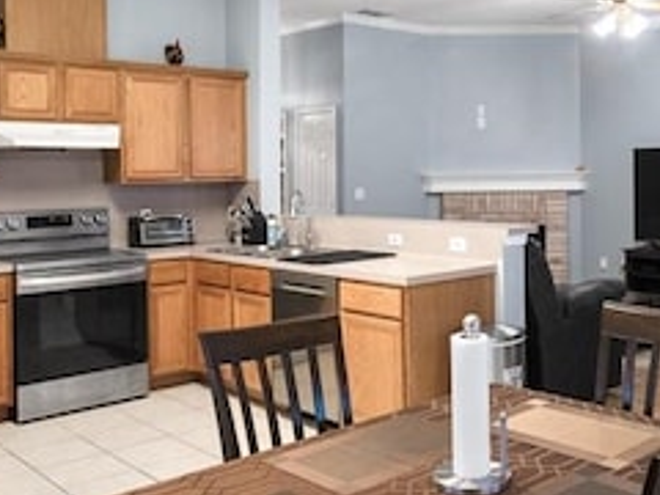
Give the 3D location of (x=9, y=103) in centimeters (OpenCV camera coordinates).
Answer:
(-174, -81, 495)

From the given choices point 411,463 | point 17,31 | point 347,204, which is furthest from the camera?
point 347,204

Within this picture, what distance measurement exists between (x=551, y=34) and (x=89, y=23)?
4.95m

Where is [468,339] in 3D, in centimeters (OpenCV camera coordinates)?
(26, 17, 154)

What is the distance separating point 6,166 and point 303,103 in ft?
12.0

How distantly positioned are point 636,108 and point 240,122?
4.26 meters

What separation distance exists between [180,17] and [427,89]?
10.5 feet

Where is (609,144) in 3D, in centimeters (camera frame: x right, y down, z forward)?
(286, -105, 829)

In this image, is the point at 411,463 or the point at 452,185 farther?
the point at 452,185

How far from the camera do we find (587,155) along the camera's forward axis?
8517mm

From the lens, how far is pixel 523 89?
27.8 feet

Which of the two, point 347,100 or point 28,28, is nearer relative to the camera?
point 28,28

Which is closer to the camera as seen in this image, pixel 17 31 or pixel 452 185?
pixel 17 31

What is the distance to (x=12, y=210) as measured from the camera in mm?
5338

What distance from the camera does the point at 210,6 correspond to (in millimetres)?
6022

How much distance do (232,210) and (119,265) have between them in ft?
3.80

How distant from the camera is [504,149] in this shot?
8.52m

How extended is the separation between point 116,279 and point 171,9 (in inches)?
77.4

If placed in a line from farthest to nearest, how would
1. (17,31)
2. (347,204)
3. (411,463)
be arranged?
(347,204) → (17,31) → (411,463)

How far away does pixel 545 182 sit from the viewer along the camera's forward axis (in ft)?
27.6

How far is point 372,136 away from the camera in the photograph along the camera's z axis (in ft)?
26.3

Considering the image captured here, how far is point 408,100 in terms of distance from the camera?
27.1 feet

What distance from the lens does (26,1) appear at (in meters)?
5.07
